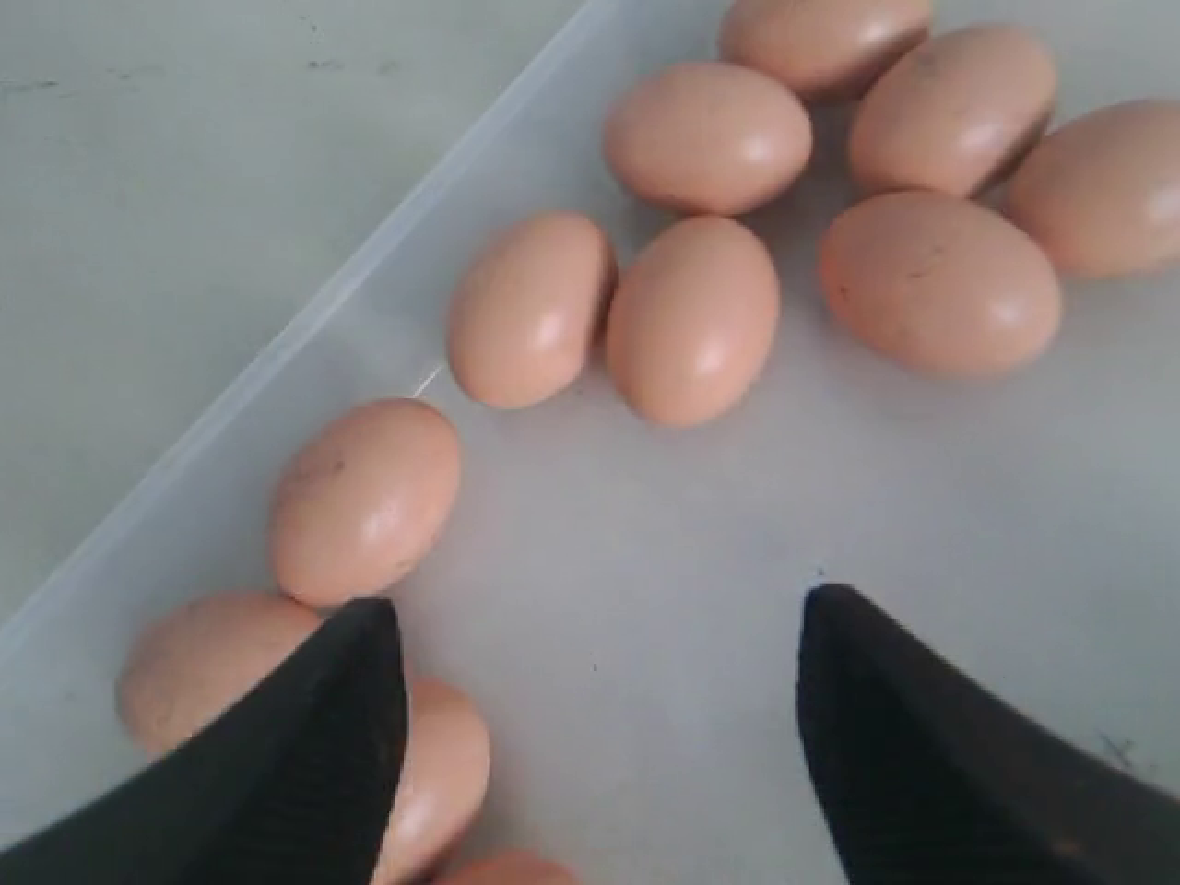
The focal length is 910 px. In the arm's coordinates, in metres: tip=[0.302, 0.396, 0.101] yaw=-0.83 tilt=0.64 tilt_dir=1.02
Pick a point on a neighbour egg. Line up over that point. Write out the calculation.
Neighbour egg: at (694, 312)
Going straight down, the gripper lands at: (676, 653)
Error right in the picture ≈ 0.008 m
Error up in the picture ≈ 0.081 m
Picture right, in the arm's axes = (cos(yaw), sin(yaw)) = (cos(-0.83), sin(-0.83)) = (0.675, -0.738)
Picture up, in the arm's axes = (-sin(yaw), cos(yaw)) = (0.738, 0.675)
Move = error right · picture right + error up · picture up = 0.008 · (0.675, -0.738) + 0.081 · (0.738, 0.675) = (0.065, 0.049) m
New position = tip + move = (0.302, 0.396) + (0.065, 0.049) = (0.367, 0.445) m
Distance to move = √(0.065² + 0.049²) = 0.081 m
Already lined up (within 0.02 m)? 0.081 ≥ 0.02, so no
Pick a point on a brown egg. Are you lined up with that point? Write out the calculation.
Brown egg: at (710, 137)
Going straight down, the gripper lands at: (676, 653)
Error right in the picture ≈ 0.012 m
Error up in the picture ≈ 0.134 m
Picture right, in the arm's axes = (cos(yaw), sin(yaw)) = (cos(-0.83), sin(-0.83)) = (0.675, -0.738)
Picture up, in the arm's axes = (-sin(yaw), cos(yaw)) = (0.738, 0.675)
Move = error right · picture right + error up · picture up = 0.012 · (0.675, -0.738) + 0.134 · (0.738, 0.675) = (0.107, 0.082) m
New position = tip + move = (0.302, 0.396) + (0.107, 0.082) = (0.409, 0.478) m
Distance to move = √(0.107² + 0.082²) = 0.135 m
Lined up (within 0.02 m)? 0.135 ≥ 0.02, so no
